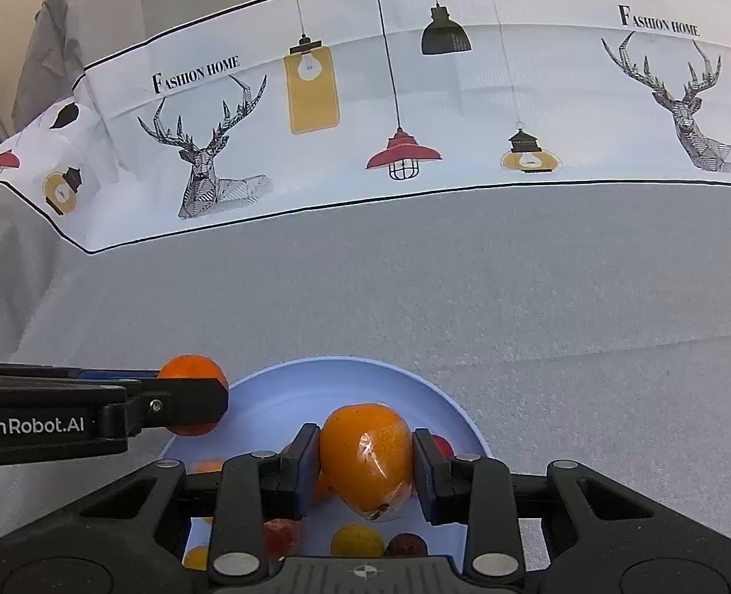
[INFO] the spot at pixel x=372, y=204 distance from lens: 16.8 inches.
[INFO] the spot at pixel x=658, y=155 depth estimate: 15.9 inches.
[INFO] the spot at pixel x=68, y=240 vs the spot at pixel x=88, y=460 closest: The spot at pixel x=88, y=460.
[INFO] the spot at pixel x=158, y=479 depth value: 3.1 inches.
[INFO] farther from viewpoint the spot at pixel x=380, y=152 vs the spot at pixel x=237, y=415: The spot at pixel x=380, y=152.
